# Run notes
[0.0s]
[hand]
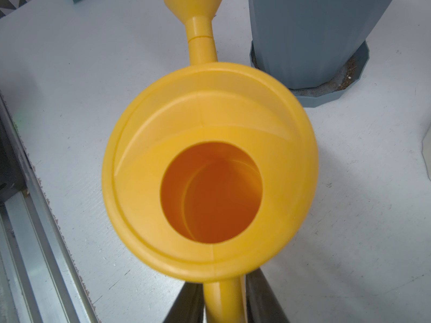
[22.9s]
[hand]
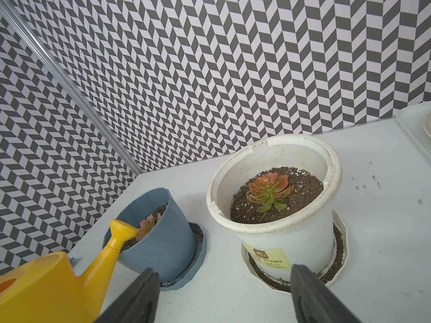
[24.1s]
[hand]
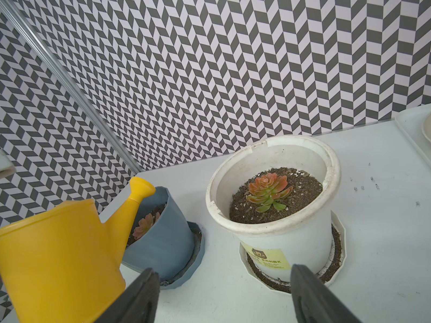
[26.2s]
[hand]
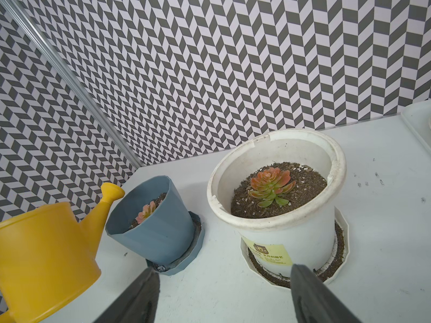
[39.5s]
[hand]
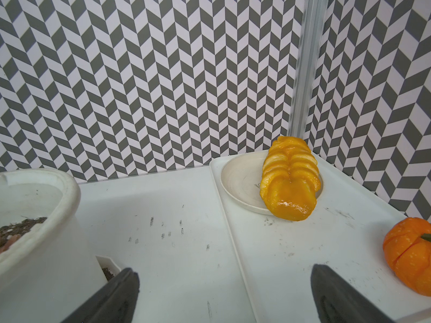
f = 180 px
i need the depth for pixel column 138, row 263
251 mm
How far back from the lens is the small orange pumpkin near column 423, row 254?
194 mm
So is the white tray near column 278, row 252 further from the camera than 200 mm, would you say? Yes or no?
Yes
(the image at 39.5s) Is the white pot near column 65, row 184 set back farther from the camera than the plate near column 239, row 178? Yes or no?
No
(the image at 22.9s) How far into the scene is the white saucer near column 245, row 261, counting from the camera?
294 mm
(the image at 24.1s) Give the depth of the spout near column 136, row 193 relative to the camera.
288 mm
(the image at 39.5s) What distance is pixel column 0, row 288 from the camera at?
87 mm
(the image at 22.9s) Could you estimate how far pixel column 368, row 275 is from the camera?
232 mm
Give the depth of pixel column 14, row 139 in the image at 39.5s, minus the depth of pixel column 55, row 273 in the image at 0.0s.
210 mm
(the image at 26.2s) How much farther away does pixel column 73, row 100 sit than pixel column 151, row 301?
640 mm
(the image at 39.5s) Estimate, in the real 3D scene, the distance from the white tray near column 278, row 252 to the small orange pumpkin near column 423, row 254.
149 mm
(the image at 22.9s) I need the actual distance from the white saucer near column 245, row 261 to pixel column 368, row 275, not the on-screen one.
162 mm
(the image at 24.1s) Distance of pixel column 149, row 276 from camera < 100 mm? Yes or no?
Yes
